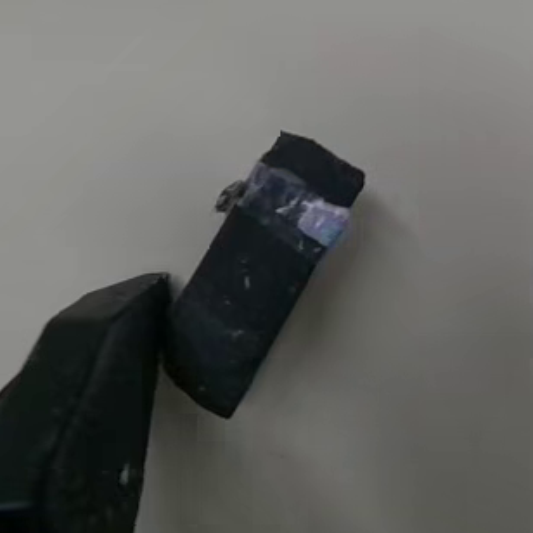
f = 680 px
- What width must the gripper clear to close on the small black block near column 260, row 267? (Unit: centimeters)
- Around 1.4 cm.
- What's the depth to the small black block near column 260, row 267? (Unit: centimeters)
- Around 9.0 cm.
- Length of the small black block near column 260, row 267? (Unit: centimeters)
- Around 3.8 cm.
